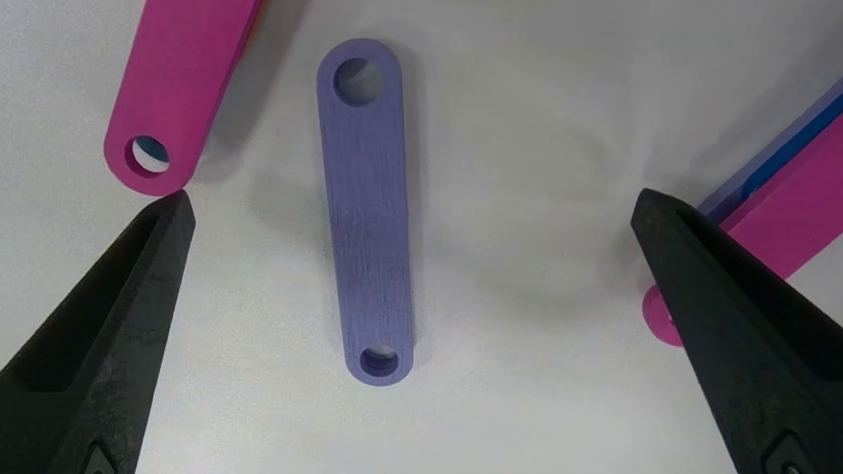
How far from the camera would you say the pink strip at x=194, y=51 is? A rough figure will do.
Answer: About 114 millimetres.
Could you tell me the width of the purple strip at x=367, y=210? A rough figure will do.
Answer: About 19 millimetres.
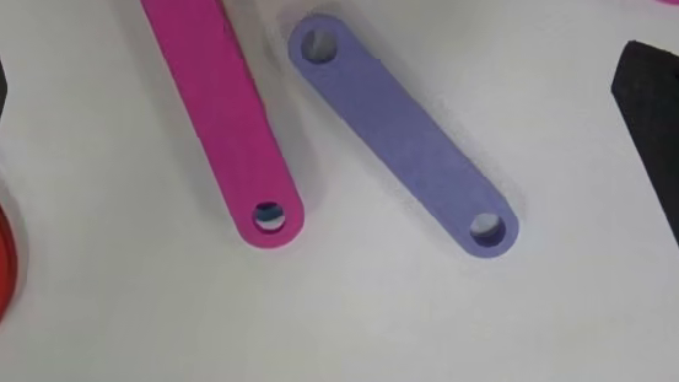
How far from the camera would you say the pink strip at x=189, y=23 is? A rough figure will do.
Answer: About 216 millimetres.
